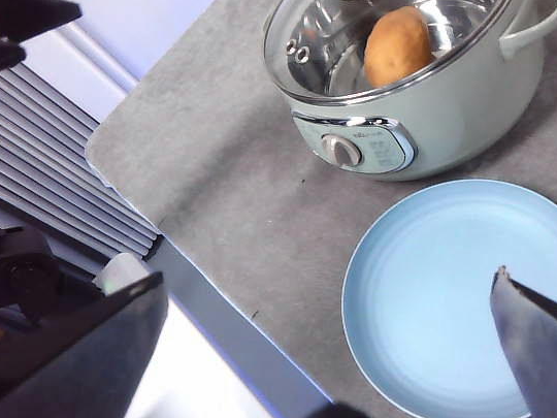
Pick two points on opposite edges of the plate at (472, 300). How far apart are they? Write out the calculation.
Real size: about 20.0 cm
Edge pixels: (387, 399), (547, 199)
Size in pixels = sqrt((547 - 387)^2 + (399 - 199)^2) = 256 px
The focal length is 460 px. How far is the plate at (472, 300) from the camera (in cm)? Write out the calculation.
Depth = focal length * real size / size in pixels = 460 * 20.0 / 256 = 35.9 cm
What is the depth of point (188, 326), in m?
0.511
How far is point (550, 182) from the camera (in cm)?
40.2
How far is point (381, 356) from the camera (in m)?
0.381
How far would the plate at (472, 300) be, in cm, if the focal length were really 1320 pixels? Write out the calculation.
Depth = focal length * real size / size in pixels = 1320 * 20.0 / 256 = 103.1 cm
